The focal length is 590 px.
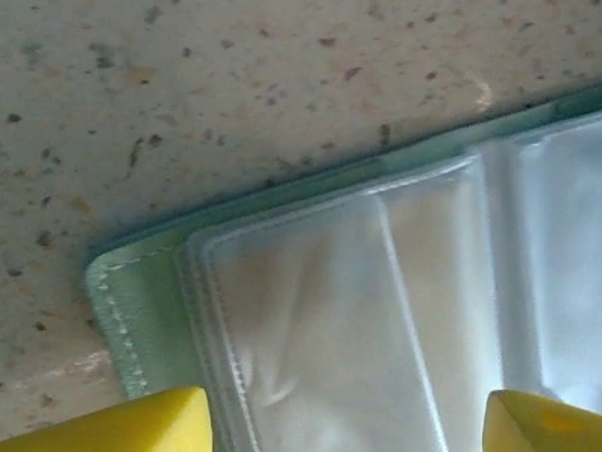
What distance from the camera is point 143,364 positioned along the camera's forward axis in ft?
0.38

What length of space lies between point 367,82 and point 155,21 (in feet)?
0.13

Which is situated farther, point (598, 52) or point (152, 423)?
point (598, 52)

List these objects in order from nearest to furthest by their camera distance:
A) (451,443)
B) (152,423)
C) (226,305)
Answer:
(152,423) → (226,305) → (451,443)

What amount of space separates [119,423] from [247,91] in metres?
0.06

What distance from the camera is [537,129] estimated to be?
122 mm

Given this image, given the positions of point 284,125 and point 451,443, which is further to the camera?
point 451,443

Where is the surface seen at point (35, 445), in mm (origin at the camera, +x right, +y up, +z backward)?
(-32, -27, -74)

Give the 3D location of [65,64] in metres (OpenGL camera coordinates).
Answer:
(-0.038, 0.026, -0.097)

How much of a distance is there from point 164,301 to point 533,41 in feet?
0.30

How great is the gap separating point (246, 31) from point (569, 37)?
0.237 feet

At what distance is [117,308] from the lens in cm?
11.1

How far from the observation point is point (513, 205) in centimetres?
12.3

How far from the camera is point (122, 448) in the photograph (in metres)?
0.07

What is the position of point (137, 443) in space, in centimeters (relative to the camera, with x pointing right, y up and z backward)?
(-2.0, -2.6, -7.4)

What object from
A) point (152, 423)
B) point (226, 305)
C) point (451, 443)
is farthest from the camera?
point (451, 443)

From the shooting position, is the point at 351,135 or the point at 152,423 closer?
the point at 152,423

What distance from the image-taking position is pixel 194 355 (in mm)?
114

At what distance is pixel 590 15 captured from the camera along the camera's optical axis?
0.12 meters

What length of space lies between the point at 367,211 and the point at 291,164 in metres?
0.02

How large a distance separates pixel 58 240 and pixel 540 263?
0.325ft

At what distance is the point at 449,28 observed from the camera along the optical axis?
115 mm

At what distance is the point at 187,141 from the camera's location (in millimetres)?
107
